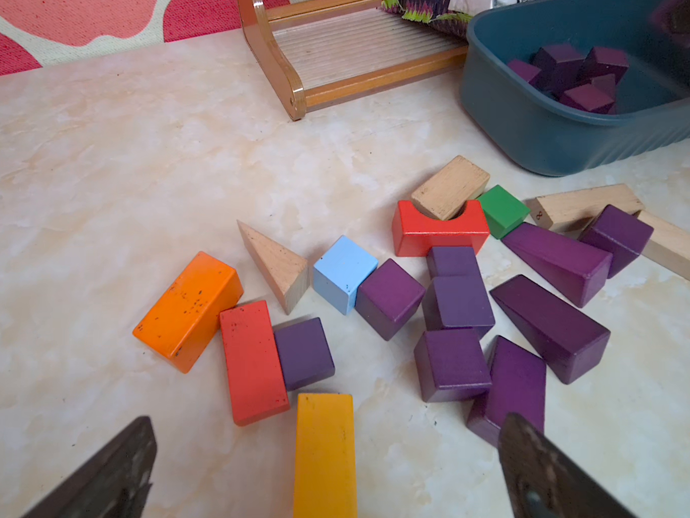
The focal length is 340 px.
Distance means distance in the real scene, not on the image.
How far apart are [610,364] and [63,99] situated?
1.691 ft

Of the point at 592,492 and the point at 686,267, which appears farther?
the point at 686,267

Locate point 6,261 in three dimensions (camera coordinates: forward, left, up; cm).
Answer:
(23.2, 24.7, -0.1)

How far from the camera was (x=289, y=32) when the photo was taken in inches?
16.11

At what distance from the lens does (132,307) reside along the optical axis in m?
0.220

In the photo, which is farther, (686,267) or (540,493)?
(686,267)

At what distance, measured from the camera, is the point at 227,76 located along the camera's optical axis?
1.182 ft

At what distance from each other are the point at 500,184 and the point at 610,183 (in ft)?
0.301

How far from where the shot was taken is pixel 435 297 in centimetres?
20.5

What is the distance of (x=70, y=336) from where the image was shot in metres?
0.208

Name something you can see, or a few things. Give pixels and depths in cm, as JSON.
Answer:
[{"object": "rack", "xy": [263, 45], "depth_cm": 32.9}, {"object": "bin", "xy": [553, 139], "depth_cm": 26.2}]

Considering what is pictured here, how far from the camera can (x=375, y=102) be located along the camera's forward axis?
34.3cm

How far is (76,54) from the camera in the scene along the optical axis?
1.287 ft

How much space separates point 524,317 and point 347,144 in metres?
0.193

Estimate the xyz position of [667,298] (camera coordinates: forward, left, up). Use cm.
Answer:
(24.3, -21.2, -2.4)

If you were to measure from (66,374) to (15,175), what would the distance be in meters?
0.195

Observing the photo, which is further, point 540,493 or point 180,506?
point 180,506

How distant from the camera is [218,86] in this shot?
351 millimetres
